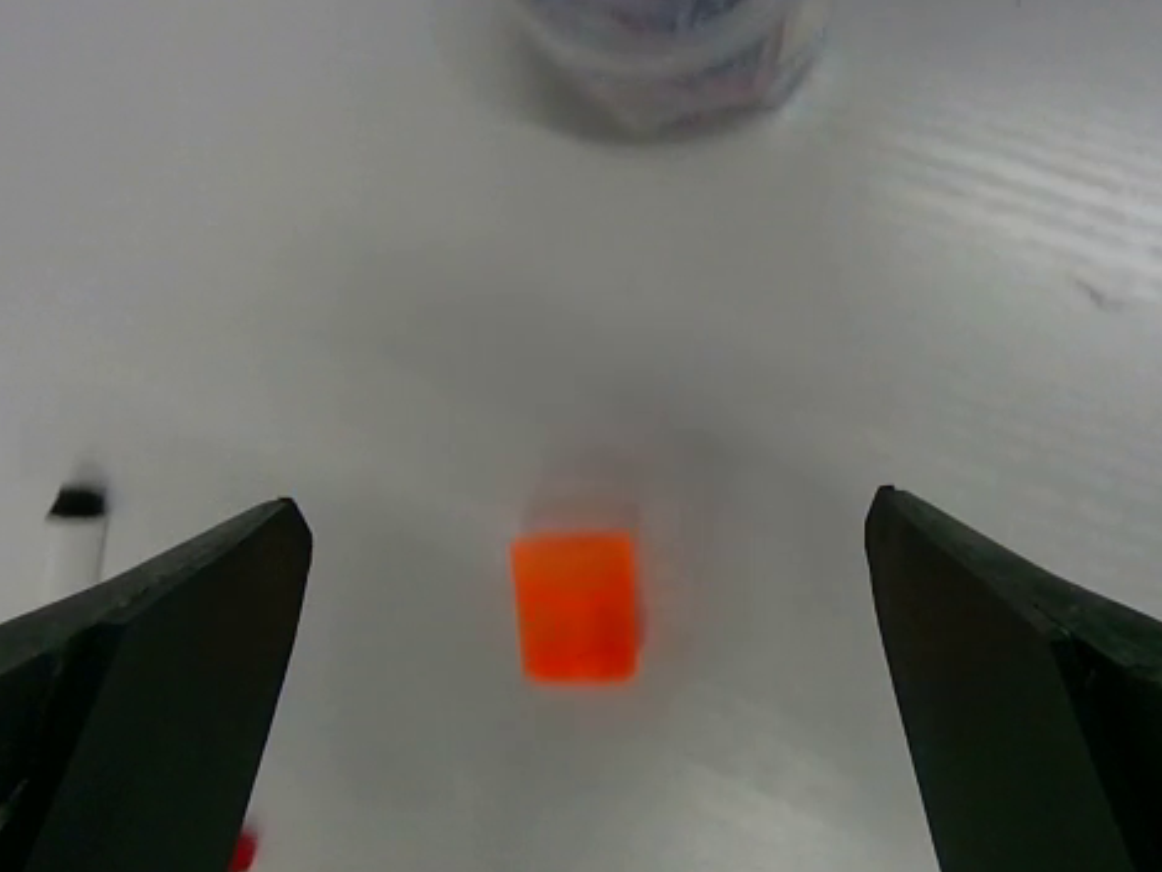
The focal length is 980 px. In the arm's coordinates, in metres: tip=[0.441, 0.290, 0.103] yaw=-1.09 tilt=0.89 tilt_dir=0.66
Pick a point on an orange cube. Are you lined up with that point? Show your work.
Orange cube: at (578, 613)
Where the gripper would land if lowered straight down: (664, 477)
Gap right in the picture ≈ -0.018 m
Gap up in the picture ≈ -0.030 m
Picture right, in the arm's axes = (cos(yaw), sin(yaw)) = (cos(-1.09), sin(-1.09)) = (0.462, -0.887)
Picture up, in the arm's axes = (-sin(yaw), cos(yaw)) = (0.887, 0.462)
Move = gap right × picture right + gap up × picture up = -0.018 × (0.462, -0.887) + (-0.030) × (0.887, 0.462) = (-0.035, 0.002) m
Target = tip + move = (0.441, 0.290) + (-0.035, 0.002) = (0.406, 0.292) m
Length of the move = √((-0.035)² + 0.002²) = 0.035 m
Lined up (within 0.02 m)? 0.035 ≥ 0.02, so no
